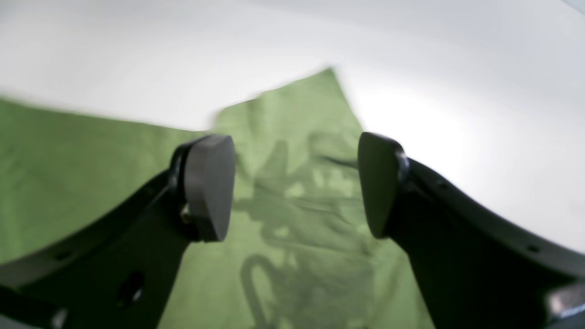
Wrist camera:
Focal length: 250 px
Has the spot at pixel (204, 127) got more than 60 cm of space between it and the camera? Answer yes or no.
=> No
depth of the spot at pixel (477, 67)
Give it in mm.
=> The spot at pixel (477, 67) sits about 351 mm away.
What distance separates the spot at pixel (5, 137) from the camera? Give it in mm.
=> The camera is 261 mm from the spot at pixel (5, 137).
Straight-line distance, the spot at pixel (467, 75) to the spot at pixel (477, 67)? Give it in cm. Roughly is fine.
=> About 2 cm apart.
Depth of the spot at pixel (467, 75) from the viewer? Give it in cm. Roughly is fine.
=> Maybe 35 cm.
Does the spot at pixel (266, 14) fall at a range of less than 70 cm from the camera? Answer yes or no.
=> Yes
